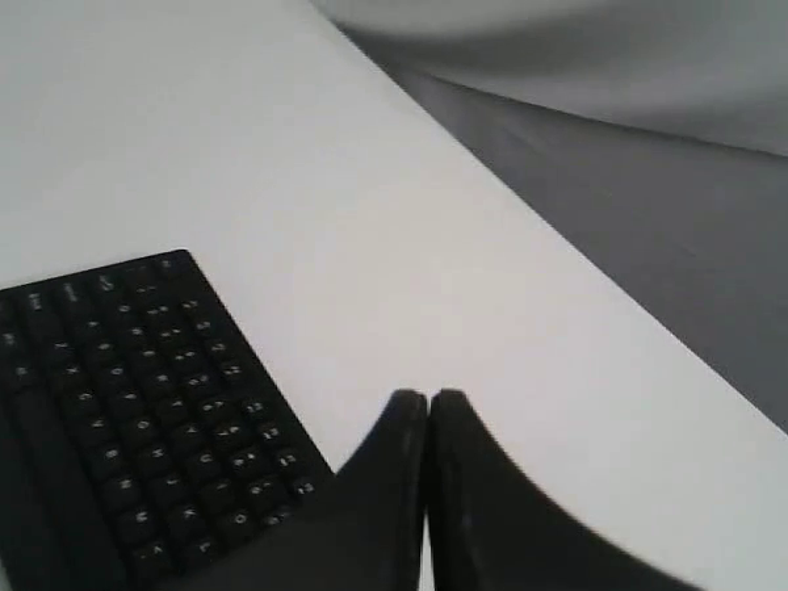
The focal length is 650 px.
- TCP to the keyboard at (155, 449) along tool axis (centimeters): 18.5
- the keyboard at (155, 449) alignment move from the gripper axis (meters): left 0.134 / down 0.120
